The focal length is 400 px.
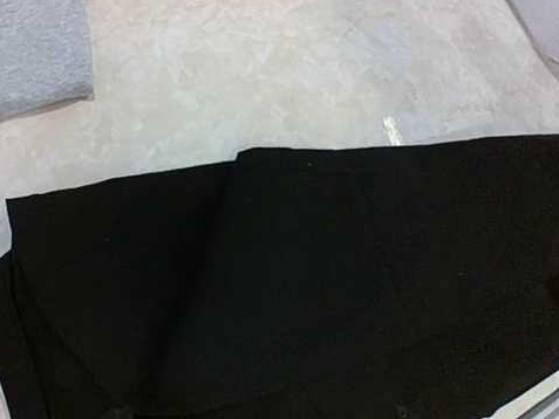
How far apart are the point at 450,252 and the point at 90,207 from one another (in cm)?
29.5

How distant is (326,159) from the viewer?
0.32 m

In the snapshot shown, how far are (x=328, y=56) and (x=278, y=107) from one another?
0.08 meters

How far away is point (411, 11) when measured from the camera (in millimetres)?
413

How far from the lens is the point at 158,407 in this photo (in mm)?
233

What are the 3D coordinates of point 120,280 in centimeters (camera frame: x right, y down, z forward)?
(-10.9, 4.8, 25.5)

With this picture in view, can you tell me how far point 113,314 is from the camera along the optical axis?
0.25 meters

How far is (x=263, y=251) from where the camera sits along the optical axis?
28.7cm

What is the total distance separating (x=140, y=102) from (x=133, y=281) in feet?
0.48

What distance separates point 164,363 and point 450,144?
0.32 m

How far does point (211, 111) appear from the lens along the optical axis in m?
0.32

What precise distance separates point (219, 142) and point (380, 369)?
8.52 inches

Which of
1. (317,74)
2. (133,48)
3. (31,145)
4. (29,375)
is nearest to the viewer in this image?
(29,375)

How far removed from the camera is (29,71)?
0.895ft

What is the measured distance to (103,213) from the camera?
0.876ft

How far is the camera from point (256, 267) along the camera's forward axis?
28.2 centimetres

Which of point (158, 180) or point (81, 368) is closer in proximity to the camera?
point (81, 368)

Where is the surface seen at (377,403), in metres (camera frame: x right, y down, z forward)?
(0.075, 0.144, 0.268)

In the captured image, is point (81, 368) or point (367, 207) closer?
point (81, 368)

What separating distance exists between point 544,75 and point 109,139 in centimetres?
54.7

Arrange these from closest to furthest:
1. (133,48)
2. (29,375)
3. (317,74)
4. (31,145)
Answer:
1. (29,375)
2. (31,145)
3. (133,48)
4. (317,74)

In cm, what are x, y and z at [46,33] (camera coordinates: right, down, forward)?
(-20.1, -15.7, 28.4)

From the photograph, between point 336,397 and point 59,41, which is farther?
point 59,41
